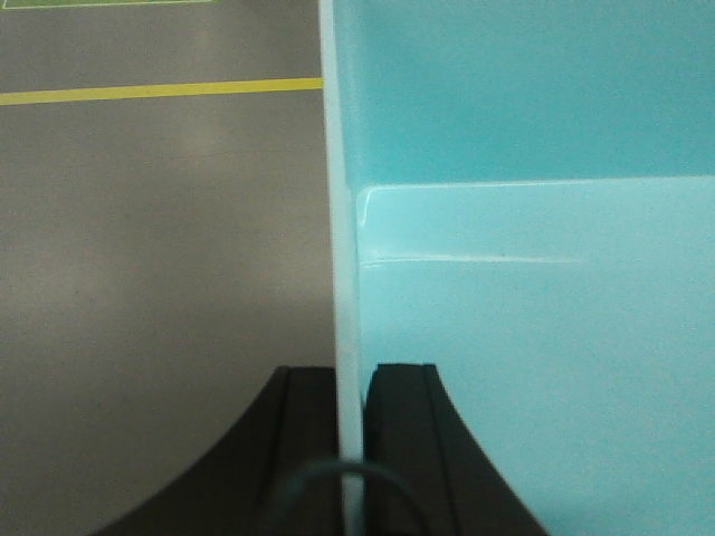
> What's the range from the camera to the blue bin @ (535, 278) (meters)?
~0.249 metres
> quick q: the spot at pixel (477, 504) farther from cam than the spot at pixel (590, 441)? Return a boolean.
False
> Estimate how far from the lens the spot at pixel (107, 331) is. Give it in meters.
~1.305 metres
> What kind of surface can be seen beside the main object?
It is a plain, slightly shiny gray floor with a yellow line across it.
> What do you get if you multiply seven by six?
Seven times six is forty-two.
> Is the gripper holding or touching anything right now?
Its two dark fingers appear to straddle the thin rim of a light blue container.
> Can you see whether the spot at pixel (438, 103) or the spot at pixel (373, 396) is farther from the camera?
The spot at pixel (438, 103)
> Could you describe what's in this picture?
A gripper's two dark fingers are on either side of the edge of a smooth turquoise container, with a gray floor and a yellow stripe to the left.
